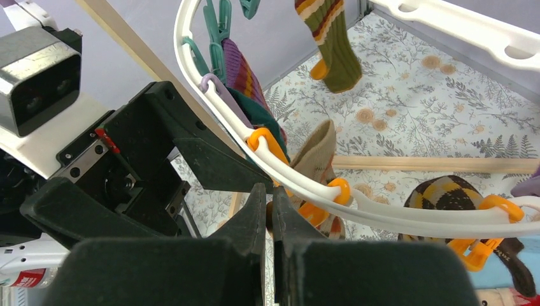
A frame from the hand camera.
Say the depth of the spot at x=65, y=143.
Roughly 16.1 centimetres.
Distance from camera to the spot at x=103, y=157: does it exceed 10 centimetres?
Yes.
What distance is the spot at x=486, y=112 from the camera at?
Roughly 54.3 centimetres.
